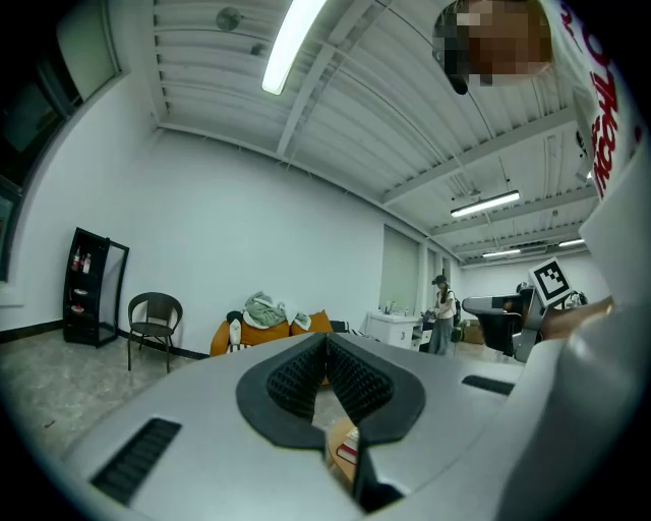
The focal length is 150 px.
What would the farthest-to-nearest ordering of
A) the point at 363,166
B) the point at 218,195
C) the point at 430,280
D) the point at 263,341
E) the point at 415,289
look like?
the point at 430,280
the point at 415,289
the point at 363,166
the point at 218,195
the point at 263,341

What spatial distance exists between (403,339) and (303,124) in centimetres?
342.7

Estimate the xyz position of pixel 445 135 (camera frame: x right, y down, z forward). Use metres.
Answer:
(1.490, -1.481, 1.320)

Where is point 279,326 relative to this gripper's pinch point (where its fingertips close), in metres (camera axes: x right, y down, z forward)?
(-0.493, 0.708, 1.434)

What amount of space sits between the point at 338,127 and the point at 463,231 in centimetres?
405.2

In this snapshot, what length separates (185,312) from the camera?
131.6cm

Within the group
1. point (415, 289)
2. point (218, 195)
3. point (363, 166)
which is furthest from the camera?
point (415, 289)

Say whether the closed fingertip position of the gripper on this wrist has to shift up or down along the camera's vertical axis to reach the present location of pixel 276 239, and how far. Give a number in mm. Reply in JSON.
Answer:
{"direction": "up", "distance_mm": 260}

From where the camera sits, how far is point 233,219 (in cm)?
172.6

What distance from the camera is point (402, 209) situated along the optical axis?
306.1cm

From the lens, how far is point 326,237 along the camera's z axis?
2304 millimetres

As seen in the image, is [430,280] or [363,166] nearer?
[363,166]

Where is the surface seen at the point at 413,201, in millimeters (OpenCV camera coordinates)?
(1808, -1088, 2789)

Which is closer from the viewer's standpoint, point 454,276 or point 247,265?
point 247,265

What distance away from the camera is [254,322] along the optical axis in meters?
1.431

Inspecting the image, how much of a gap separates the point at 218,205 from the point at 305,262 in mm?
1356

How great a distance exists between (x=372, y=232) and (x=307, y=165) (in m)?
1.634

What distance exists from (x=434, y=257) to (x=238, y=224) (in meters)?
5.300

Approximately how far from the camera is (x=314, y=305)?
6.751 ft

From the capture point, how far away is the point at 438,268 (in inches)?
163.96

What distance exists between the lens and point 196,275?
144.4 cm

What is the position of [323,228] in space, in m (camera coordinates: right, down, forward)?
(-0.005, -0.412, 2.313)

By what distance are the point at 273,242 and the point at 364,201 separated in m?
1.911

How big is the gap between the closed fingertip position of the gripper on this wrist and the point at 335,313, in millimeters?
2230

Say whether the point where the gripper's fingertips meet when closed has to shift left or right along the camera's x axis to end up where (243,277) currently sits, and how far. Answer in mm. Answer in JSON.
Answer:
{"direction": "left", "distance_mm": 961}

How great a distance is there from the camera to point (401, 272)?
3348mm

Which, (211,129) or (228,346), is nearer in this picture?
(228,346)
